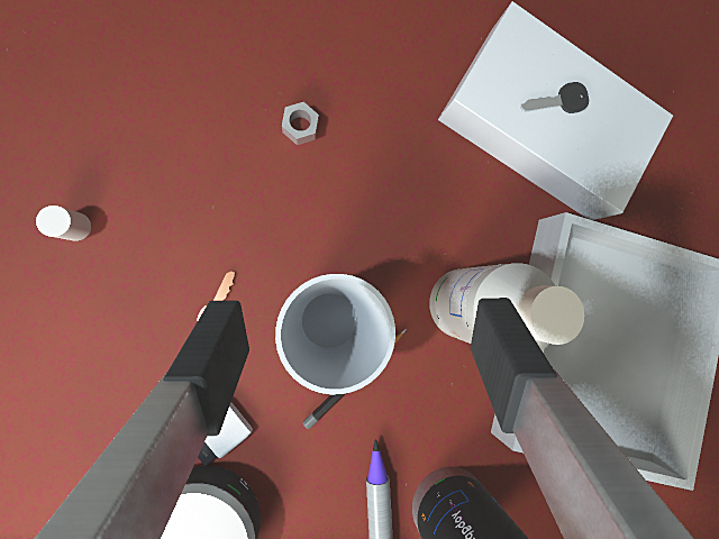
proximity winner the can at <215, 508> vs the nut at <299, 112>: can
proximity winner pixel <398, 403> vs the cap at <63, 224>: cap at <63, 224>
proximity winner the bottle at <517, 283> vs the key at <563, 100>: bottle
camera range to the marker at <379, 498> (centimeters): 28
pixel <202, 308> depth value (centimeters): 29
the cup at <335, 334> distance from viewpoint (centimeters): 30
